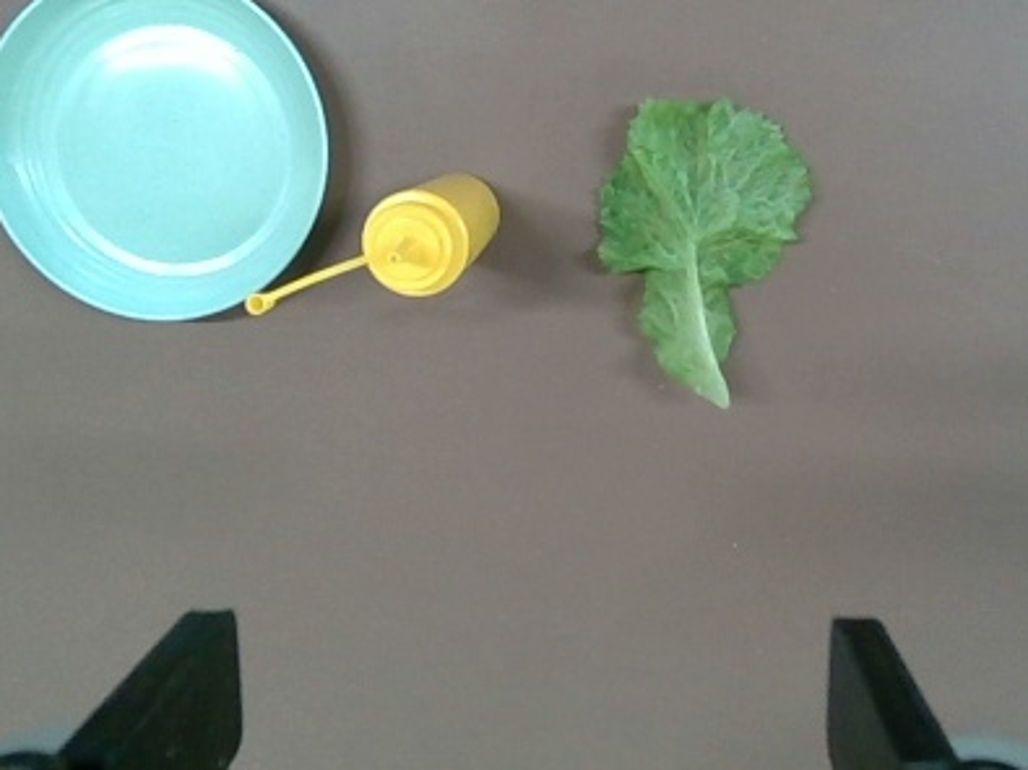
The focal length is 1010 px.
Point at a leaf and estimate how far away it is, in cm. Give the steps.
Position in the image: (701, 214)
Opposite edges: (646, 340), (743, 107)
Size in pixels = sqrt((743 - 646)^2 + (340 - 107)^2) = 252 px
Real size ≈ 14.3 cm
Distance from the camera = focal length * real size / size in pixels = 1010 * 14.3 / 252 = 57.3 cm
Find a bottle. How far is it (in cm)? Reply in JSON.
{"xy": [422, 238], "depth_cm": 43.6}
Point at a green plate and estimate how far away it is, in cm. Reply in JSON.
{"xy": [152, 141], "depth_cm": 57.8}
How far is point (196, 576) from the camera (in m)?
0.63
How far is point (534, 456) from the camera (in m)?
0.61
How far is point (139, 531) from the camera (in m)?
0.62
